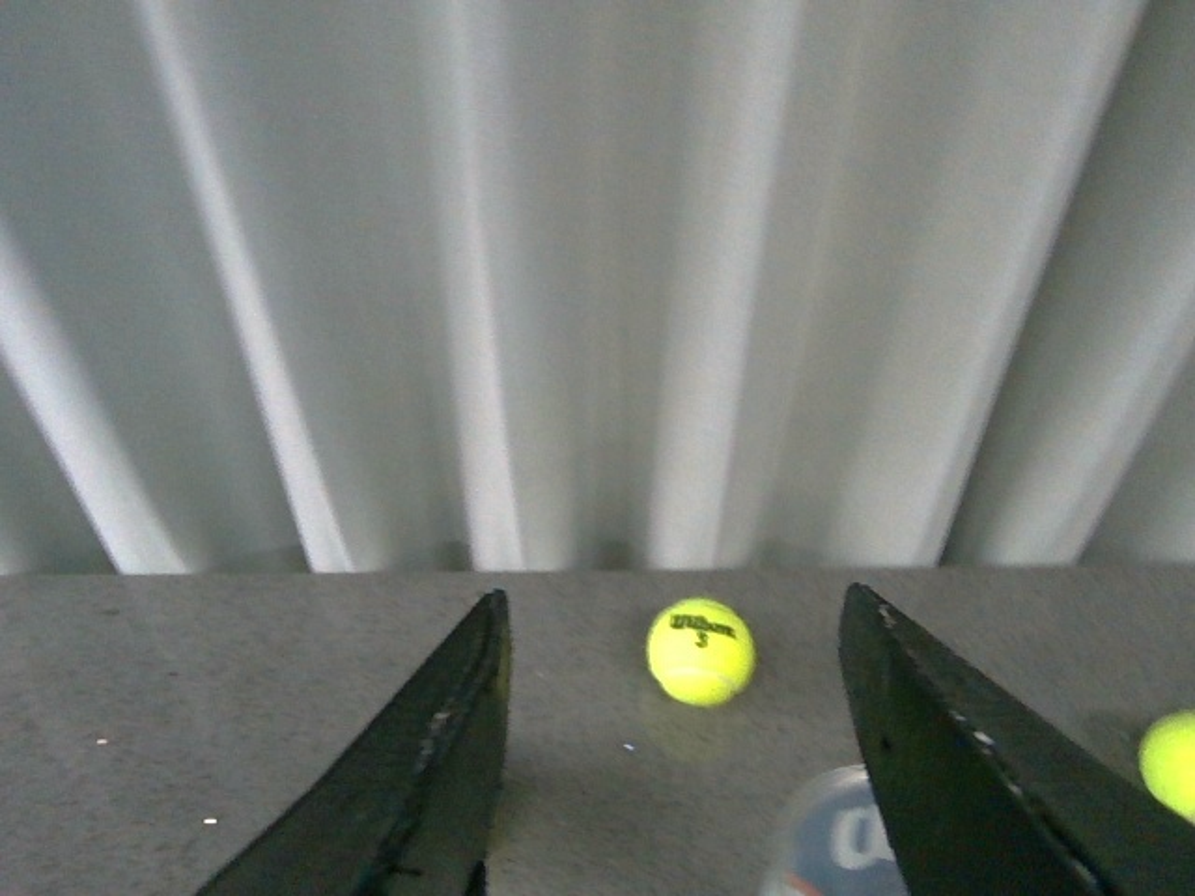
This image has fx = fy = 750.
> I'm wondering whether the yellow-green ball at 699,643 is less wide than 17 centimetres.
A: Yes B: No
A
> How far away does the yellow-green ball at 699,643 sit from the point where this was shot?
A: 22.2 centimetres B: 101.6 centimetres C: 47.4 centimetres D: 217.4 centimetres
C
